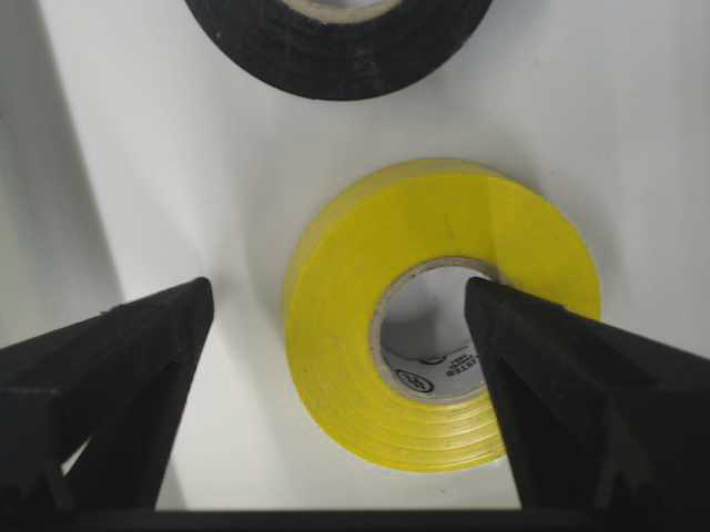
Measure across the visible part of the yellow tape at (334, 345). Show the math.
Actual span ≈ 7.2 cm
Opposite edges: (335, 440), (515, 183)
Span in pixels = sqrt((515 - 335)^2 + (440 - 183)^2) = 314 px
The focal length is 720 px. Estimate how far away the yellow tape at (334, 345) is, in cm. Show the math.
Depth = focal length * actual span / span in pixels = 720 * 7.2 / 314 = 16.5 cm
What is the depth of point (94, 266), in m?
0.17
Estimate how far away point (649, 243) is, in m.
0.18
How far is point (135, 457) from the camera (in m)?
0.12
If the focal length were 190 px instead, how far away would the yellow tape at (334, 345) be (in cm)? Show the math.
Depth = focal length * actual span / span in pixels = 190 * 7.2 / 314 = 4.4 cm
